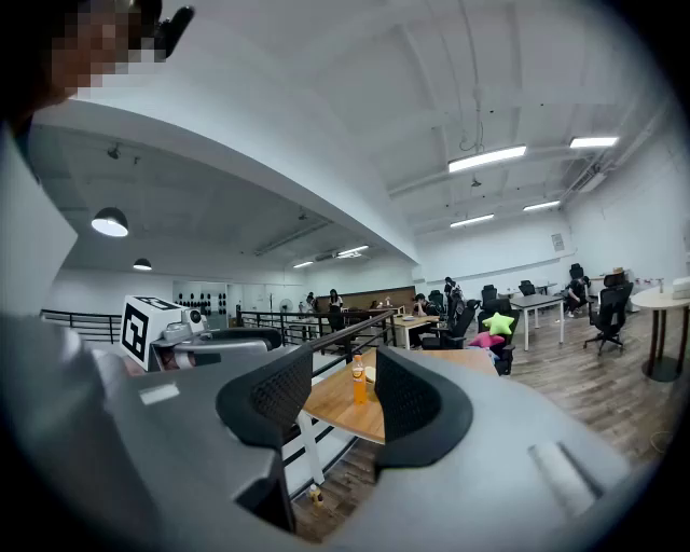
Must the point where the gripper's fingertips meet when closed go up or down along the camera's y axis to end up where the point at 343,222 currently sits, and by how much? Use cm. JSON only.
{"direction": "up", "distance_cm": 61.3}

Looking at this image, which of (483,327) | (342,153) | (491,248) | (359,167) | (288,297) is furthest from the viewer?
(288,297)

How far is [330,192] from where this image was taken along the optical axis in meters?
1.497

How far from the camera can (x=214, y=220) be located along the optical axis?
3558 millimetres

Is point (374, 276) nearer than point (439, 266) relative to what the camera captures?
No

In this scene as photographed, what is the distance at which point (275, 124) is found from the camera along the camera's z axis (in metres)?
0.994

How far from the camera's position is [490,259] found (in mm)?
4347

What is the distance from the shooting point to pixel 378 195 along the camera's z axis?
281.8 cm

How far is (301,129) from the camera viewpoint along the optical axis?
1.250 metres

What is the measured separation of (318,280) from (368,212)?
5266mm

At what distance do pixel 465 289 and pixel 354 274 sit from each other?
4332mm

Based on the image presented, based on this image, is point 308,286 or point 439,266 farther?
point 308,286

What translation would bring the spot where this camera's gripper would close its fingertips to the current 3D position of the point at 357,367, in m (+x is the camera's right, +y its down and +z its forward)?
(0.065, 0.401, 0.586)

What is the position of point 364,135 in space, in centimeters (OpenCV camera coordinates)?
(31.3, -210.7, 211.2)

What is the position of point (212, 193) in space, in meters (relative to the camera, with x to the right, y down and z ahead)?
(-2.695, -1.561, 2.605)

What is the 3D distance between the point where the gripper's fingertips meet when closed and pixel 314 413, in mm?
797

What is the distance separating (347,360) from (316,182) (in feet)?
5.364

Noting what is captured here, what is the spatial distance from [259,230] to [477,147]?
534.8 centimetres

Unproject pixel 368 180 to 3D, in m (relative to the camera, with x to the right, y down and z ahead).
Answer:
(0.385, -1.480, 2.486)

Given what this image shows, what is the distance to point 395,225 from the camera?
3371 millimetres

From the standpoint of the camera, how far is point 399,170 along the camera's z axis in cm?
292.5

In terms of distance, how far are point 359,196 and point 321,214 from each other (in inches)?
28.45

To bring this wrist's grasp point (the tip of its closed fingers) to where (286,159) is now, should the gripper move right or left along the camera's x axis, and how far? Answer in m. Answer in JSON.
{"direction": "left", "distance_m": 0.444}

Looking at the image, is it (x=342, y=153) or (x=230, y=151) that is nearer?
(x=230, y=151)

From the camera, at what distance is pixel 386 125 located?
1.940 meters

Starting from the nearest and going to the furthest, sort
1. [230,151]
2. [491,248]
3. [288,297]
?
[230,151] < [491,248] < [288,297]

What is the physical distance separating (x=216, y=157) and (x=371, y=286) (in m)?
6.438
